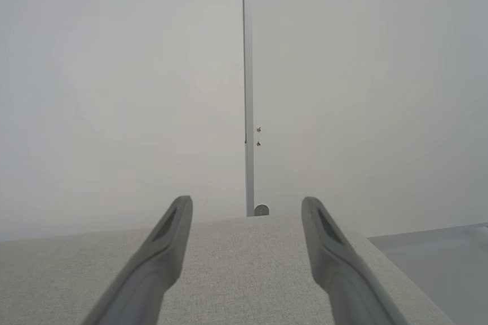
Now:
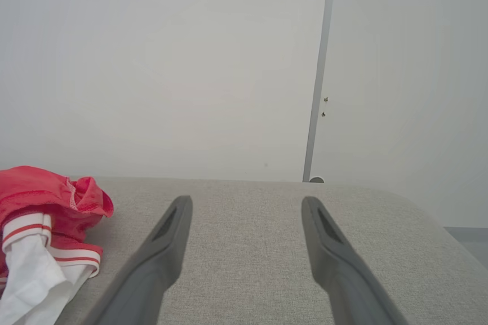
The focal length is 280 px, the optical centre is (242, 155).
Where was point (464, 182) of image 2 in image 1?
[395, 192]
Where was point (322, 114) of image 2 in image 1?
[257, 144]
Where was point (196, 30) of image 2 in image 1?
[117, 72]
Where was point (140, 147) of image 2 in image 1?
[66, 198]
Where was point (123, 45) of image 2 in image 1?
[36, 92]
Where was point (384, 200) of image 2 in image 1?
hidden
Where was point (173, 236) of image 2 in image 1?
on the gripper
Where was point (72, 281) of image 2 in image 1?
out of view
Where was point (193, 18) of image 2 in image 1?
[112, 61]
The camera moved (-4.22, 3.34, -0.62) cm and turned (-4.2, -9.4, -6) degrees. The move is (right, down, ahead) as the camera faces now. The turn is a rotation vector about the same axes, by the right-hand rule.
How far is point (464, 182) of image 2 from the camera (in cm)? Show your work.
In image 1: (395, 192)
Lens distortion: too large to triangulate
Estimated depth ≈ 80.4 cm
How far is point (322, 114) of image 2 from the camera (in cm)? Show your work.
In image 1: (257, 144)
Lens distortion: small
With the camera's turn undone = (257, 144) rotated by (4.2, 9.4, 6) degrees = (306, 127)
Disparity in x = 306 - 322 = -16 px
Pixels from centre = 306 - 242 = 64 px
Depth = (focal length * move right - pixels from centre * move ahead) / disparity = (280 * (-4.22) - 64 * (-0.62)) / (-16) = (-1181.6 - (-39.68)) / (-16) = -1141.92 / (-16) = 71.4 cm
